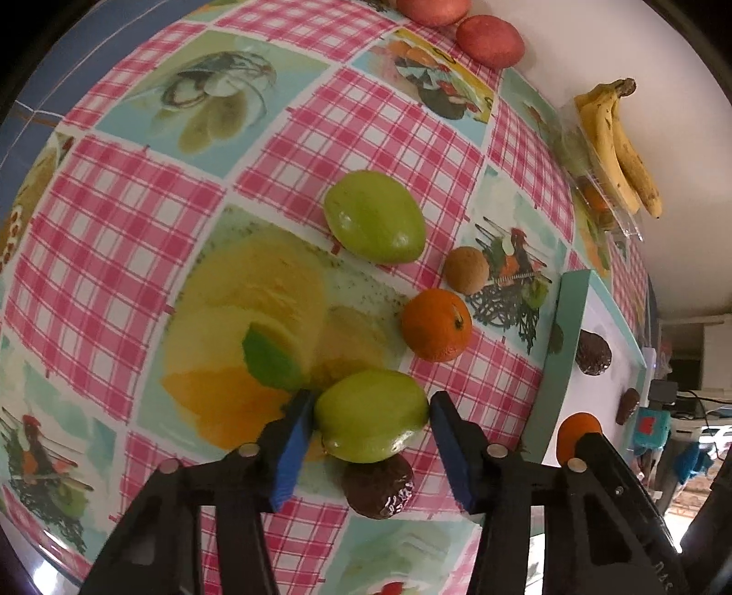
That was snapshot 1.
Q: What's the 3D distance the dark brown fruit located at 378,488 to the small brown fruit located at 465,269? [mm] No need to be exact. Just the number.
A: 118
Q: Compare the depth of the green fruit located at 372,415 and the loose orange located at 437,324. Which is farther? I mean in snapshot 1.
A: loose orange
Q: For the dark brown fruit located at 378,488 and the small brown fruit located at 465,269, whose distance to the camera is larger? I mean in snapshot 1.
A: small brown fruit
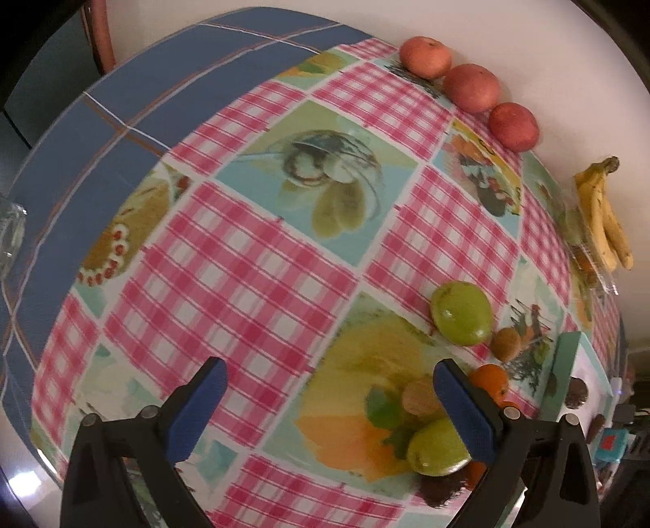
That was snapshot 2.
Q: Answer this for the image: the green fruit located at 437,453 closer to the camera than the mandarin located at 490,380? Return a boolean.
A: true
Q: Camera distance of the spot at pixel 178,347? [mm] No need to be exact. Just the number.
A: 122
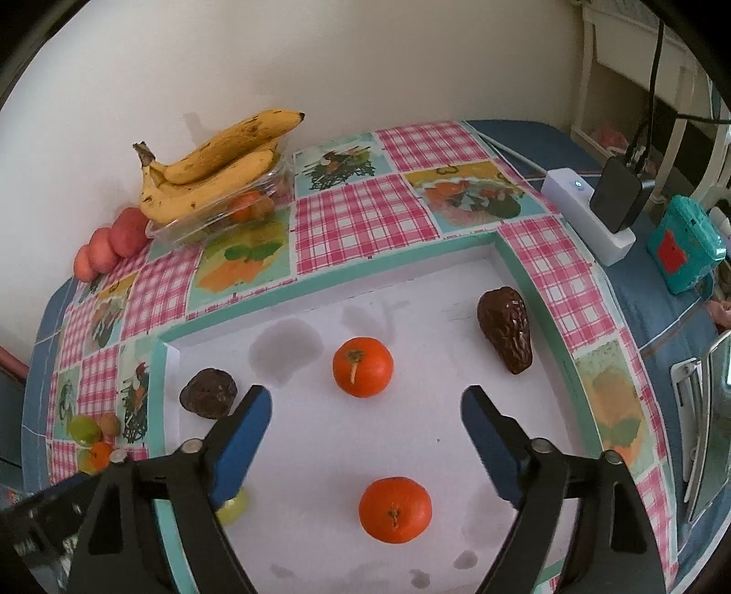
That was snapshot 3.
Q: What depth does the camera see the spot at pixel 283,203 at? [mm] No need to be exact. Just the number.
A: 290
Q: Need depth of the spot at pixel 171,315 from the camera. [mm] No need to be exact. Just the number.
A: 242
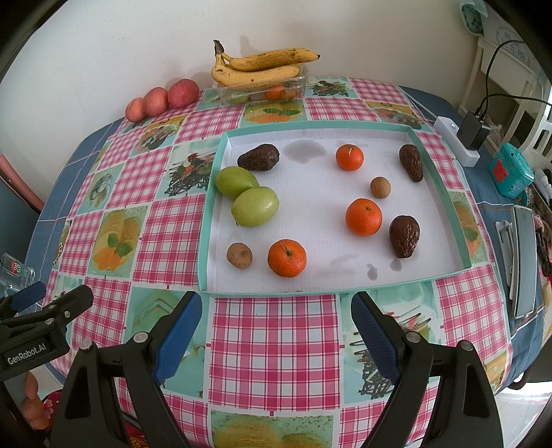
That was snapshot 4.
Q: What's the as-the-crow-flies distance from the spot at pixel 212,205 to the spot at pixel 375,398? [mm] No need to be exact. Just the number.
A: 272
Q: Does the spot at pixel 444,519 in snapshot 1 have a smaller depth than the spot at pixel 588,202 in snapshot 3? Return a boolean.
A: true
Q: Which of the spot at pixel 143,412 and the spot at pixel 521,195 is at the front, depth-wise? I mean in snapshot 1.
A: spot at pixel 143,412
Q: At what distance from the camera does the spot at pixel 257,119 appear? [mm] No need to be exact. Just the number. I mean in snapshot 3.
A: 229
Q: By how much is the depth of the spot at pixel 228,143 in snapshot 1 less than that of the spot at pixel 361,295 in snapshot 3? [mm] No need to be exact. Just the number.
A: 101
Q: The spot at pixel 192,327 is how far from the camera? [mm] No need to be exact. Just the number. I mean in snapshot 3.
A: 202
